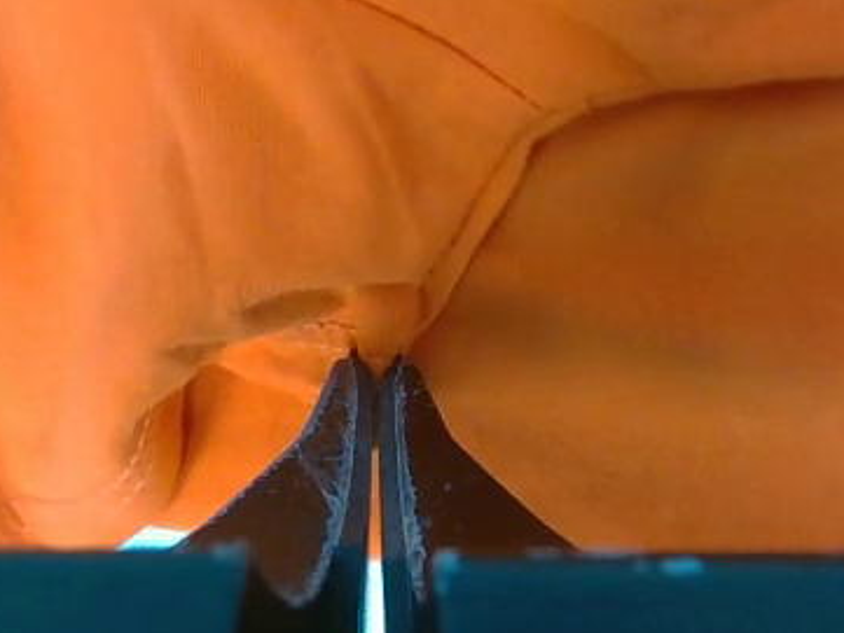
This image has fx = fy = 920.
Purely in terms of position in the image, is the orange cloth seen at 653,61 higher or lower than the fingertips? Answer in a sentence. The orange cloth seen at 653,61 is higher in the image.
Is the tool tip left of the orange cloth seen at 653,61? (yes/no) Yes
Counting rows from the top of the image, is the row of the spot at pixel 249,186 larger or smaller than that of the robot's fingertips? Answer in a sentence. The row number is smaller for the spot at pixel 249,186.
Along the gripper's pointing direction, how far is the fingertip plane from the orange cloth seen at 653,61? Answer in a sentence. The remaining forward travel before the fingers are even with the orange cloth seen at 653,61 is 0.6 cm.
